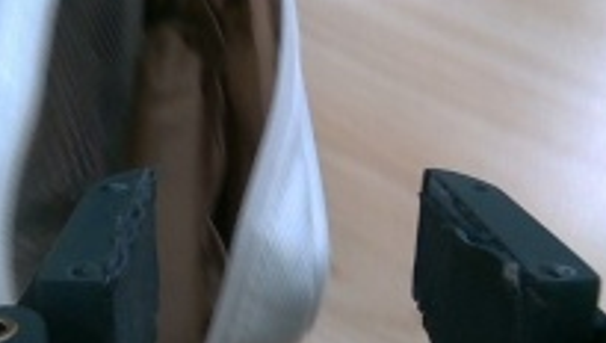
Need depth of pixel <453, 217> from the camera. Round it. About 9 cm from the camera.
Tell me how far into the scene pixel <69, 282> sits, measured from the camera. Round it. About 7 cm from the camera.
How far is it from pixel <566, 75> over to pixel <69, 282>? Round it. The distance is about 30 cm.
how about pixel <548, 149>, is it farther than 10 cm from the camera
Write 1 for yes and 0 for no. 1
Report the point-to-point distance between pixel <548, 149> and pixel <459, 87>. Round it. Somewhere around 5 cm.
From this vantage point, how far off is pixel <566, 75>? Round it. Depth: 32 cm.
What is the distance between the camera and pixel <474, 60>? Round it. 32 cm.
Let me know the depth of pixel <459, 87>. Round it. It's roughly 31 cm from the lens.
